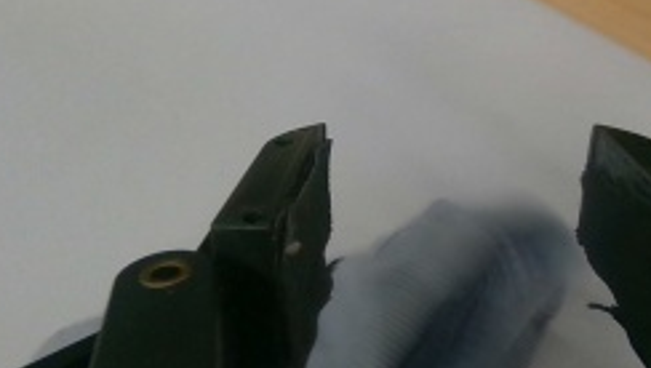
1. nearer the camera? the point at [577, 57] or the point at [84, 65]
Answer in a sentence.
The point at [577, 57] sits closer.
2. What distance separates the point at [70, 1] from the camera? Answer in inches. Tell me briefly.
Around 11.6 inches.
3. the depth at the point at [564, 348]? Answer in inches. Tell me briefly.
Close to 6.7 inches.
